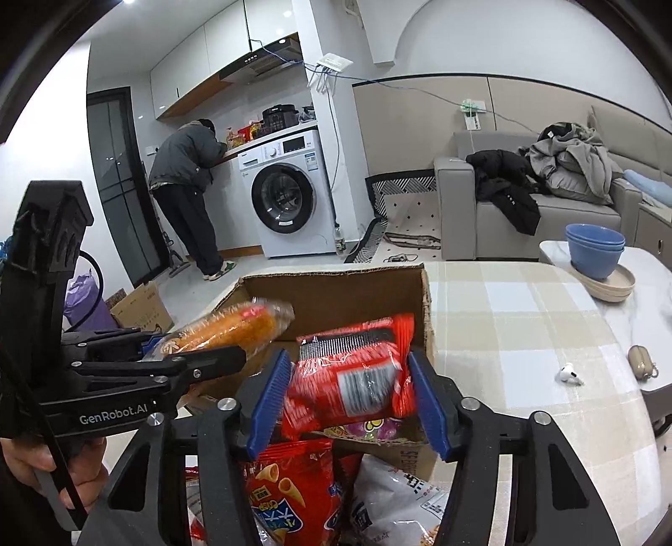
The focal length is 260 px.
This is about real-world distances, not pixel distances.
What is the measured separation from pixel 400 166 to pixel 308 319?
2674mm

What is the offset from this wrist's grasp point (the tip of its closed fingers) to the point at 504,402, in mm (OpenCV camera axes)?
(160, 78, 83)

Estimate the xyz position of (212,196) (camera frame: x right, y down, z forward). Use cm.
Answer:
(-145.3, -101.1, 236.8)

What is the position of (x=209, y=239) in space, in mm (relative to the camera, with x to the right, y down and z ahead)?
(-1233, -459, 2044)

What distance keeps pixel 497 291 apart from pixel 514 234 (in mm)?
1161

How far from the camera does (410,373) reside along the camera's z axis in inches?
4.21

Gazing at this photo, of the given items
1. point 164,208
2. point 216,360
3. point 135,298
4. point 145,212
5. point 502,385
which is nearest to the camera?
point 216,360

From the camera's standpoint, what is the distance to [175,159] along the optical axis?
154.7cm

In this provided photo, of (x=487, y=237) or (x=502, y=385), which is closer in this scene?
(x=502, y=385)

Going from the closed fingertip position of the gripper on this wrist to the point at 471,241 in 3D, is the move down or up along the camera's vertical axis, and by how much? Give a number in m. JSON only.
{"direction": "up", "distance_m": 0.322}

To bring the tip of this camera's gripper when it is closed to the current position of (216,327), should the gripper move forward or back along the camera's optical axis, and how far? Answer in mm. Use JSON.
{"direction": "forward", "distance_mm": 32}

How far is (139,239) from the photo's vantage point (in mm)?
2108

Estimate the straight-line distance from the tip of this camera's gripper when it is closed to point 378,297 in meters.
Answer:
0.15

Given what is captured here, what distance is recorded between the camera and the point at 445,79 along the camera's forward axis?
185.0 cm

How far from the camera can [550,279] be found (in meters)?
0.36

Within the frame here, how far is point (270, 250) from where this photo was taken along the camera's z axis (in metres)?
2.44

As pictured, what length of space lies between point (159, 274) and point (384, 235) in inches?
100.34

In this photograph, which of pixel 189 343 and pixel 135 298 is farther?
pixel 135 298

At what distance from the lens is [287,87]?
81.48 inches

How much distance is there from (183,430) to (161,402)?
0.06 m

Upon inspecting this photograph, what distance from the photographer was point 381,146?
247.0cm

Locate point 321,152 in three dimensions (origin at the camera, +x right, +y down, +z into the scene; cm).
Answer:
(-20.5, -110.0, 184.1)

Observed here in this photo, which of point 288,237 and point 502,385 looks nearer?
point 502,385

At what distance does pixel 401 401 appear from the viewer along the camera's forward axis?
106 millimetres

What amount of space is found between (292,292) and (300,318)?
0.116ft

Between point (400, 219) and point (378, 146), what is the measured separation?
85.7 cm

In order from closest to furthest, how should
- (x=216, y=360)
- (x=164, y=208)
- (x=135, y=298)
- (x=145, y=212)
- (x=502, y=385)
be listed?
(x=216, y=360) < (x=502, y=385) < (x=135, y=298) < (x=164, y=208) < (x=145, y=212)
